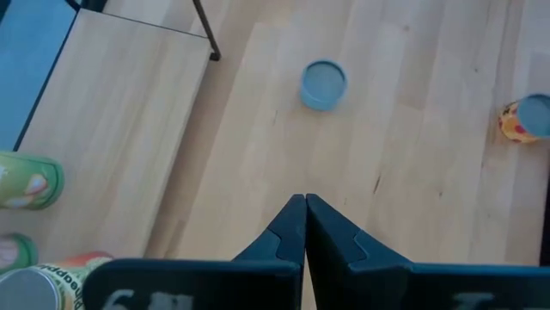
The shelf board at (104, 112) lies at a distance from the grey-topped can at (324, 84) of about 300 millimeters.
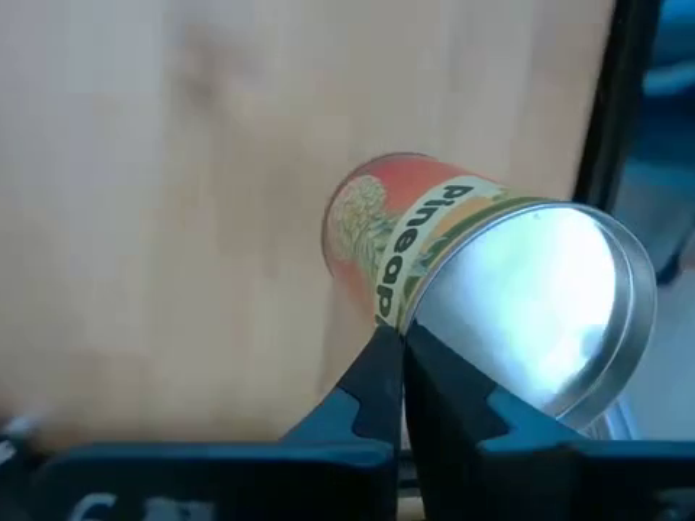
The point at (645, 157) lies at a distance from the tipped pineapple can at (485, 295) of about 245 millimeters.
